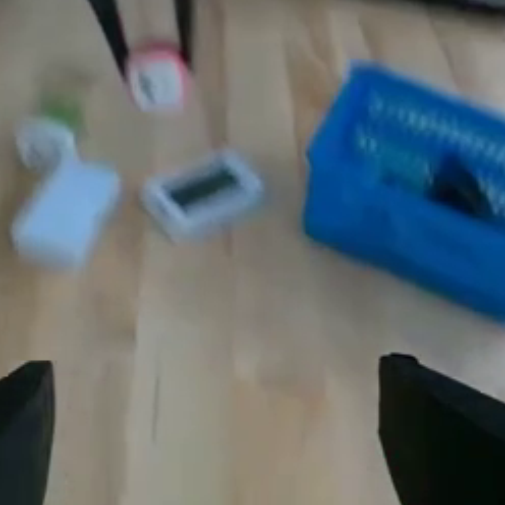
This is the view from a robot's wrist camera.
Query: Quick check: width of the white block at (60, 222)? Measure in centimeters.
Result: 3.8
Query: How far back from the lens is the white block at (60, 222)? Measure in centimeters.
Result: 32.6
